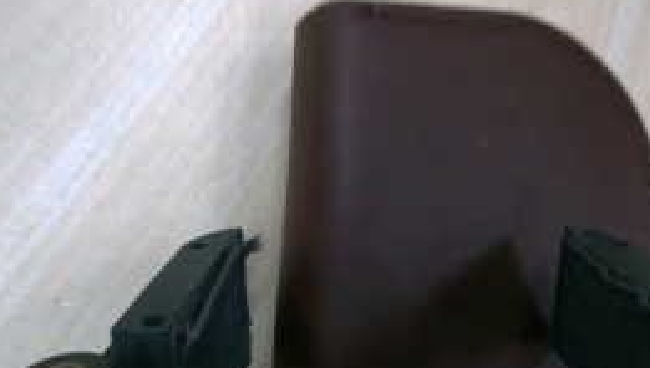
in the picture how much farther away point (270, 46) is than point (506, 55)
2.4 centimeters.
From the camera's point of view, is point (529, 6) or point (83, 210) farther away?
Point (529, 6).
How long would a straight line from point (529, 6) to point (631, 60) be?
3.9 centimeters.
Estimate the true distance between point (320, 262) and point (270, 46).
6.5 centimeters.
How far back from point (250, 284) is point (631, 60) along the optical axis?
6.1 centimeters.
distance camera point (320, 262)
8.9 centimeters.
